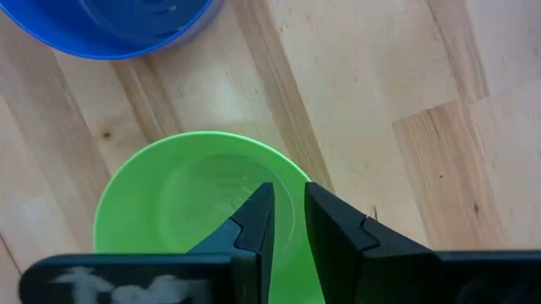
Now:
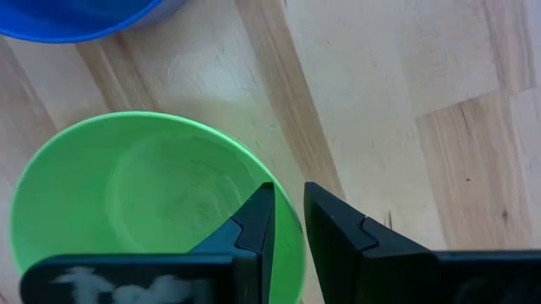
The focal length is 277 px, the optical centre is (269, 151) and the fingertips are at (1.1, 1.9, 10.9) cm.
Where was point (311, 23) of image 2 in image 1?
[302, 45]
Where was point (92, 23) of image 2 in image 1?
[126, 45]
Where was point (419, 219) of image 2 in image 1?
[402, 212]
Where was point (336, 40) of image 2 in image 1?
[323, 59]
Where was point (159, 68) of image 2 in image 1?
[179, 83]
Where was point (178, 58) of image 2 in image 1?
[195, 74]
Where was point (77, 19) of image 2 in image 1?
[116, 44]
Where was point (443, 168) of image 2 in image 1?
[418, 166]
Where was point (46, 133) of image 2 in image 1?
[84, 139]
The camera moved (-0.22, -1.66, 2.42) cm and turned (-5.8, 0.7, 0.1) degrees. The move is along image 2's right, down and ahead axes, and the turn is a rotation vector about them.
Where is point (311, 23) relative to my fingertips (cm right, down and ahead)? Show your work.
In image 1: (302, 45)
Lens distortion: small, but the point shifts too little to triangulate reliably
Depth: about 12.6 cm
Right of the camera = (x - centre x) * depth / focal length = (311 - 269) * 12.6 / 277 = 1.9 cm
Down from the camera = (y - centre y) * depth / focal length = (23 - 151) * 12.6 / 277 = -5.8 cm
Offset = (right, down, depth) - fingertips = (1.9, -5.8, 12.6) - (1.1, 1.9, 10.9) = (0.8, -7.7, 1.7) cm
Between the fingers? no
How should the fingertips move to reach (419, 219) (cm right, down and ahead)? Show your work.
In image 1: (402, 212)
Lens distortion: small
Corrected for the turn = (402, 212) rotated by (5.8, -0.7, -0.1) degrees = (396, 183)
Parallax in y = 183 - 219 = -36 px
Pixels from centre = 183 - 151 = 32 px
Depth = (focal length * move down - pixels from centre * move ahead) / parallax = (277 * (-1.66) - 32 * 2.42) / (-36) = (-459.82 - 77.44) / (-36) = -537.26 / (-36) = 14.9 cm
Right of the camera = (x - centre x) * depth / focal length = (419 - 269) * 14.9 / 277 = 8.1 cm
Down from the camera = (y - centre y) * depth / focal length = (219 - 151) * 14.9 / 277 = 3.7 cm
Offset = (right, down, depth) - fingertips = (8.1, 3.7, 14.9) - (1.1, 1.9, 10.9) = (7.0, 1.8, 4.0) cm
Between the fingers? no
